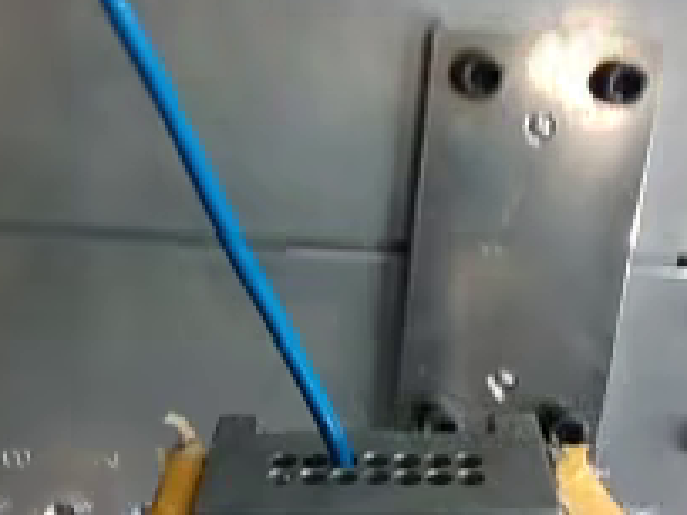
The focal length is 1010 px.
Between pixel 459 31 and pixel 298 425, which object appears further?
pixel 298 425

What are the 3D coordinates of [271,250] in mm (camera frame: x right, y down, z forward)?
(-16, -1, 226)

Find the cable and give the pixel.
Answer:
[197, 176]

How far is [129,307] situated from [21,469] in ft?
0.16

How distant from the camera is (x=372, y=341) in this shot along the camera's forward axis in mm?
234

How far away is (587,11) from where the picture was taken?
21.9cm

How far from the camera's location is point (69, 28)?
0.693ft

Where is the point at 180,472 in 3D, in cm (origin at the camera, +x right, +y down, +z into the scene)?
(-2.0, 2.6, 12.3)

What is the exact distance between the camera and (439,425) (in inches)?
9.21

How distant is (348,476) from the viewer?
0.12 metres

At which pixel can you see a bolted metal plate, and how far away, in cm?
(523, 227), 22.6 cm

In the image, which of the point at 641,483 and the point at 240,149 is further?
the point at 641,483

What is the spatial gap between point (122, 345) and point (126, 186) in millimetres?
36

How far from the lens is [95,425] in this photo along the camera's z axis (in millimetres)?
233

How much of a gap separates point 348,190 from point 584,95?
0.05 m

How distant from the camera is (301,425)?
238 millimetres

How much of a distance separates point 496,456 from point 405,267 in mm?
112

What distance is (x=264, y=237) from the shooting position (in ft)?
0.74
